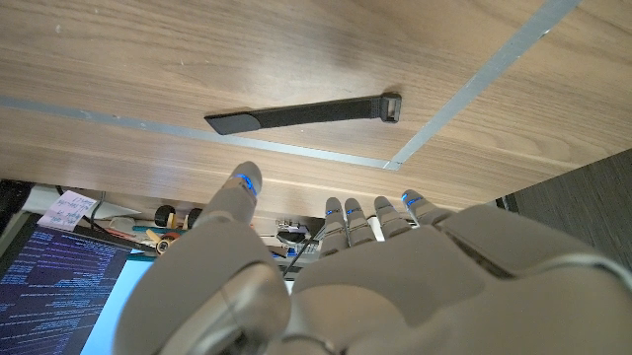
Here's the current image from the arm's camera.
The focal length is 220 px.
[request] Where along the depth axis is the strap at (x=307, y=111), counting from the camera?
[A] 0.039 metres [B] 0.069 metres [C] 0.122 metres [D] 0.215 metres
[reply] D
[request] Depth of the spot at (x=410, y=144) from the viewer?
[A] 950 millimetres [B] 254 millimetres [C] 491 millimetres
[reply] B
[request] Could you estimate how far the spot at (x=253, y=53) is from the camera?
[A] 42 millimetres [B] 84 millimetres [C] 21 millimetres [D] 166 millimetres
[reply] D
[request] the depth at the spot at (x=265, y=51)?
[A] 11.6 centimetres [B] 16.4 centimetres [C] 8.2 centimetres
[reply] B
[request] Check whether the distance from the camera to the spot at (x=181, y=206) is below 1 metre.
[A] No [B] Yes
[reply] B
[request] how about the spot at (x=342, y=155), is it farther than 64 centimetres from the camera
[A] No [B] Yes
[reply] A
